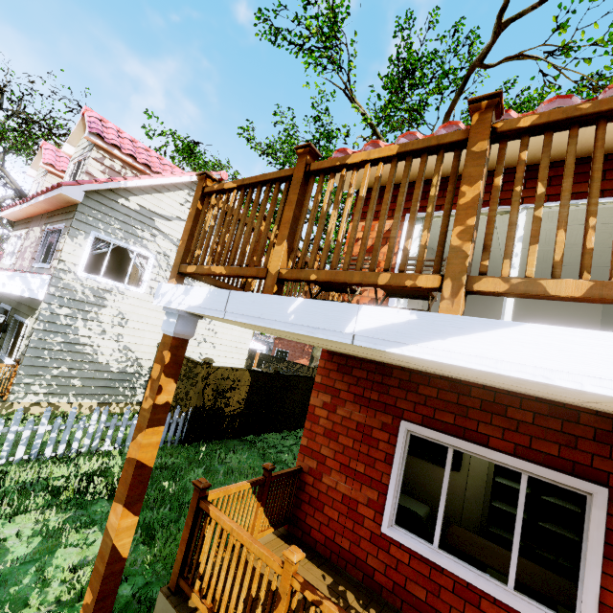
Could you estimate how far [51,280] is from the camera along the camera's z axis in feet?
28.1

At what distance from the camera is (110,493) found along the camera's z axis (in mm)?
5844

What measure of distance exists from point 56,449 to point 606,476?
30.9 ft

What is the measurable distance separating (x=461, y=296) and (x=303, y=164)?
4.59ft

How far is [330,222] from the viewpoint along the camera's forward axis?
1.88m

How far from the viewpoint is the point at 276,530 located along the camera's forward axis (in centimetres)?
461

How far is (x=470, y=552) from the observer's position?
3732 millimetres

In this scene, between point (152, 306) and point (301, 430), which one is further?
point (301, 430)

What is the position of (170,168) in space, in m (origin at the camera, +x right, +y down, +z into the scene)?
(-5.23, -5.30, 11.74)

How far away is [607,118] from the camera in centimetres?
122

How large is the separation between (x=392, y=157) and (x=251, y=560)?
3424 mm

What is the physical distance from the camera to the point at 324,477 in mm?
4551

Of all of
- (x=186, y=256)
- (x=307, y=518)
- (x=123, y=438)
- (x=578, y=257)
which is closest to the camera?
(x=186, y=256)

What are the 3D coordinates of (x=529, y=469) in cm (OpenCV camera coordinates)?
(237, 174, 326)

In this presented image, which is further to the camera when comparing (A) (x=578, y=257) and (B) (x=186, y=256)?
(A) (x=578, y=257)

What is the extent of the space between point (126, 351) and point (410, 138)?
408 inches

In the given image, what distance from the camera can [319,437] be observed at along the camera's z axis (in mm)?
4754

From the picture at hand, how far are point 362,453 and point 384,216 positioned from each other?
146 inches

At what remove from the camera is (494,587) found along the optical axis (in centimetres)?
320

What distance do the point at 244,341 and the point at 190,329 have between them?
12.0 meters

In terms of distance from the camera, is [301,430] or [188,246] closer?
[188,246]

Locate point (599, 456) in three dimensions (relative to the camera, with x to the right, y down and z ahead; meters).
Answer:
(2.87, 1.47, 3.01)

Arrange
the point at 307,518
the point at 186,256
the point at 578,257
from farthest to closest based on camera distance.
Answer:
1. the point at 578,257
2. the point at 307,518
3. the point at 186,256
